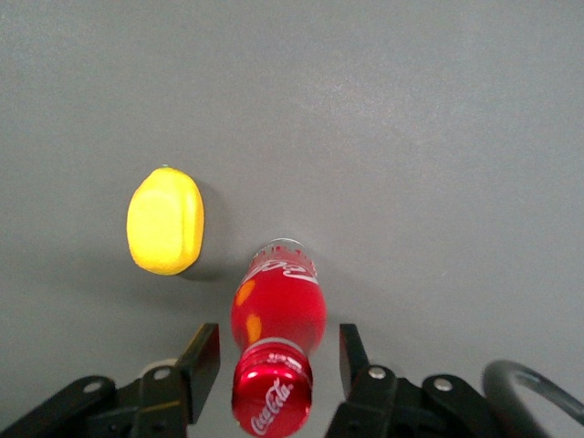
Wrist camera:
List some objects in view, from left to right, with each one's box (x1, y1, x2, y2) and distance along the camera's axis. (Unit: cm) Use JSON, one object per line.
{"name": "yellow lemon", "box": [127, 167, 203, 276], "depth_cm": 24.5}
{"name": "red Coca-Cola bottle", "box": [231, 239, 327, 438], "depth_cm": 14.8}

